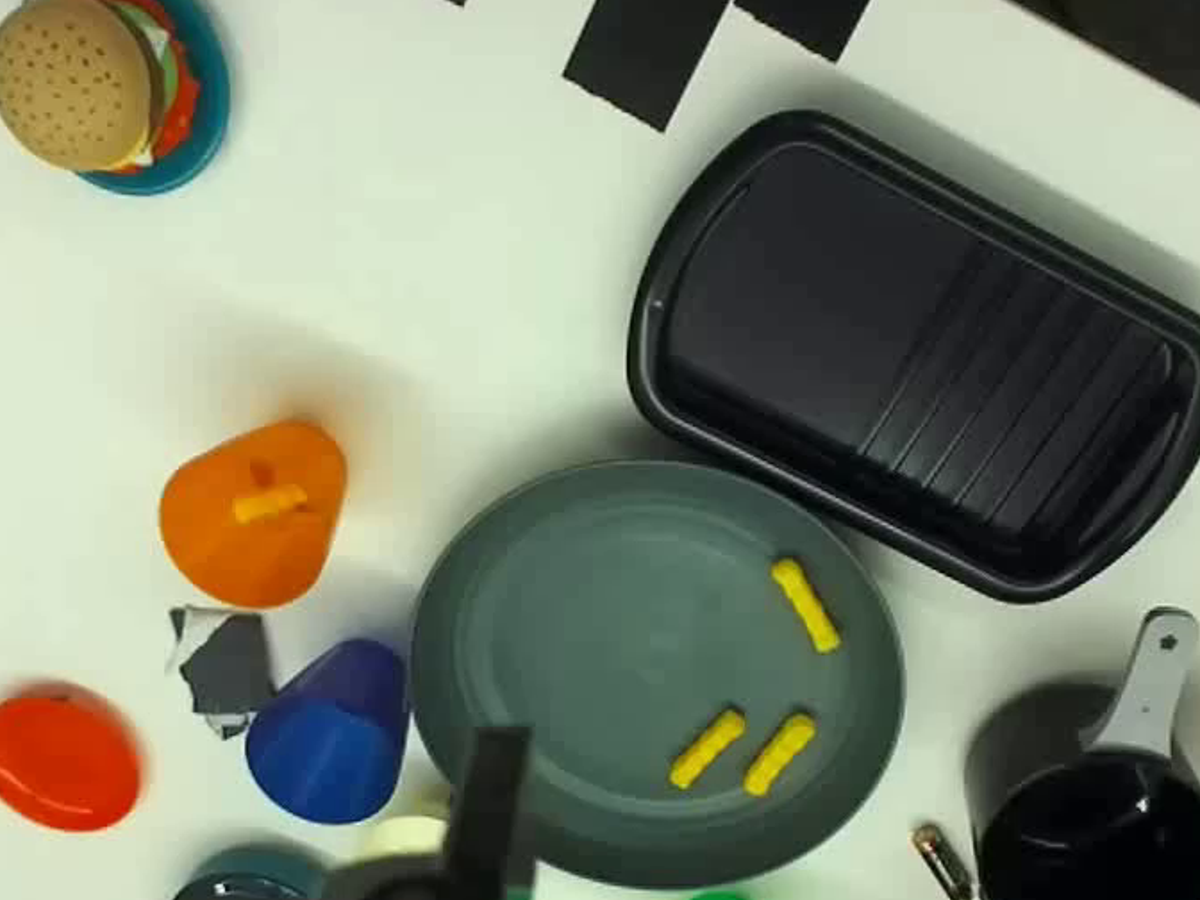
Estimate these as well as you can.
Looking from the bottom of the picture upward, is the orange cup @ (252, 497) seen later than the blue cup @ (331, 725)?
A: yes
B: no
A
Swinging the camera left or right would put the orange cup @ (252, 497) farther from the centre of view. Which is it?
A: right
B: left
A
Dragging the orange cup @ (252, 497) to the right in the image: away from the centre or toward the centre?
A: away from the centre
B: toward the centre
B
